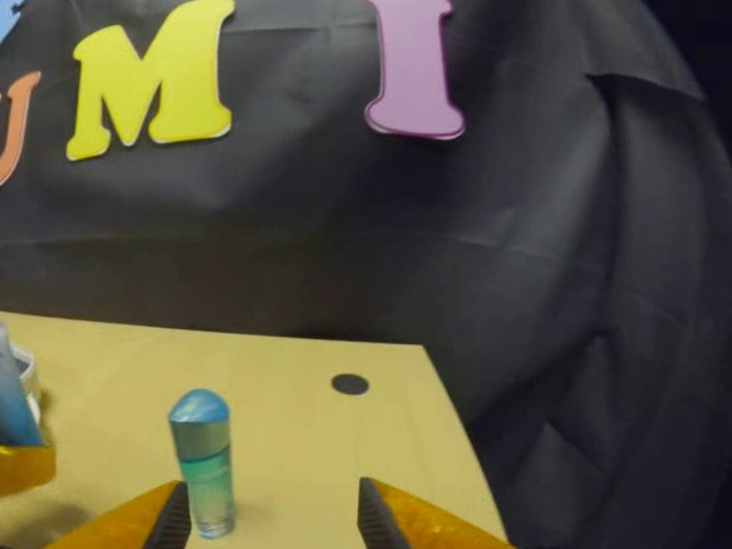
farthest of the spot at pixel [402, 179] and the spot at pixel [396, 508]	the spot at pixel [402, 179]
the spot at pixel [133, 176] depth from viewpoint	26.2 inches
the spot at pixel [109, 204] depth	26.3 inches
